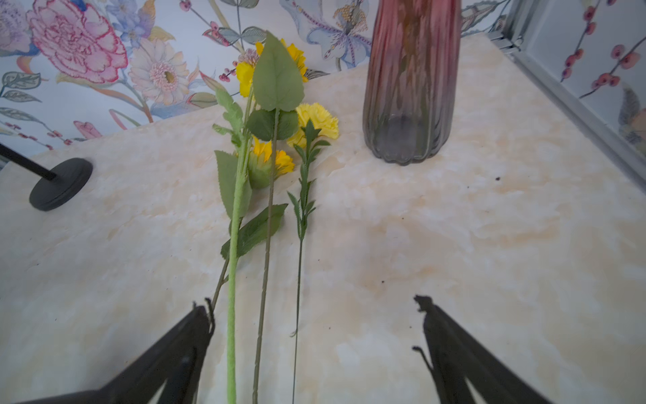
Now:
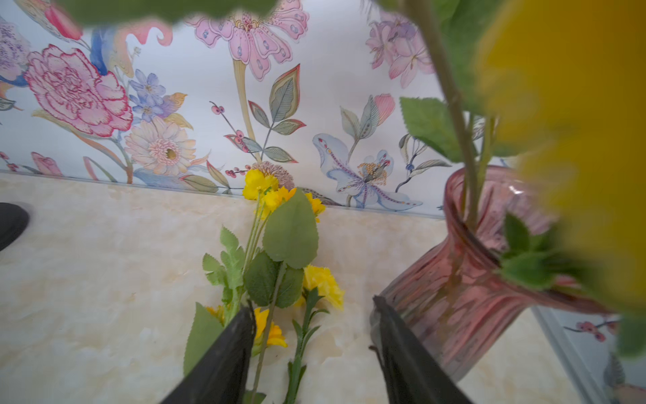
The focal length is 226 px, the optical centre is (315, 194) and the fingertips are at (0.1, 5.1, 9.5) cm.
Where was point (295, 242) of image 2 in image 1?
[282, 88]
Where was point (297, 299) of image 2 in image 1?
[296, 135]
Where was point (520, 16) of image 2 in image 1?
out of view
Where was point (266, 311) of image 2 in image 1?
[269, 143]
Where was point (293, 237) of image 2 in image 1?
[278, 85]
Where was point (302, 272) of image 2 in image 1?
[295, 113]
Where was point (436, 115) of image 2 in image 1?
out of view
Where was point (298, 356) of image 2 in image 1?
[303, 167]
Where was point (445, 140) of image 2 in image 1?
out of view
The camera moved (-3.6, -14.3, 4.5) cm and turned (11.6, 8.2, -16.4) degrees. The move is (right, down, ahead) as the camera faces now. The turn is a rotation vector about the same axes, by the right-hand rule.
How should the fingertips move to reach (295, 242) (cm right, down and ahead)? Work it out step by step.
Match in image 1: (282, 88)
Lens distortion: small, but non-square pixels can throw off triangulation
Depth by eye ≈ 28.6 cm
Right of the camera ≈ -2.5 cm
Down from the camera ≈ 5.7 cm
Offset = (right, down, depth) - fingertips = (-2.5, 5.7, 28.6) - (0.1, 5.1, 9.5) = (-2.6, 0.6, 19.1) cm
Between the fingers? no
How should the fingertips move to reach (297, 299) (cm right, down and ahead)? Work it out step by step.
Match in image 1: (296, 135)
Lens distortion: small, but non-square pixels can throw off triangulation
Depth by eye ≈ 26.8 cm
Right of the camera ≈ -2.1 cm
Down from the camera ≈ 11.7 cm
Offset = (right, down, depth) - fingertips = (-2.1, 11.7, 26.8) - (0.1, 5.1, 9.5) = (-2.2, 6.6, 17.3) cm
Between the fingers? no
